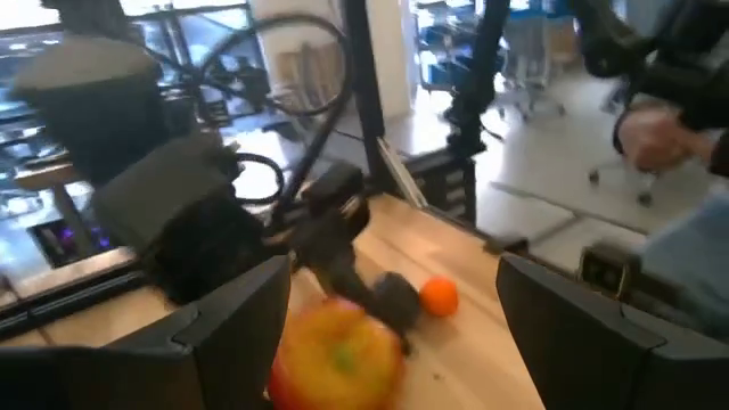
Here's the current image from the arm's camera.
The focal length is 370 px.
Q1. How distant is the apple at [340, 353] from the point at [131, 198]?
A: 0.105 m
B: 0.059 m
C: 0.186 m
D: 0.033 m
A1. A

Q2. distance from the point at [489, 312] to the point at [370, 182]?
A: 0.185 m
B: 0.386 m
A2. B

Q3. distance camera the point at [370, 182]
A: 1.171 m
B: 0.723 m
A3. B

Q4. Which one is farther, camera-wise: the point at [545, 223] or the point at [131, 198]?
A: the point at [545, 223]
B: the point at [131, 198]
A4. A

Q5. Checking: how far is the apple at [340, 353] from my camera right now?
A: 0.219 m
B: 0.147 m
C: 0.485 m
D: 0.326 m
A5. B

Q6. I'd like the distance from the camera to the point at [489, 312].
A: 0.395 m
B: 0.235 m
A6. A

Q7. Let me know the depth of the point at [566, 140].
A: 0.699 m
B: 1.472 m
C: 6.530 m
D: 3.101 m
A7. D

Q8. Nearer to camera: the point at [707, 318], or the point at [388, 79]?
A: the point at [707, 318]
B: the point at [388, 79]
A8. A

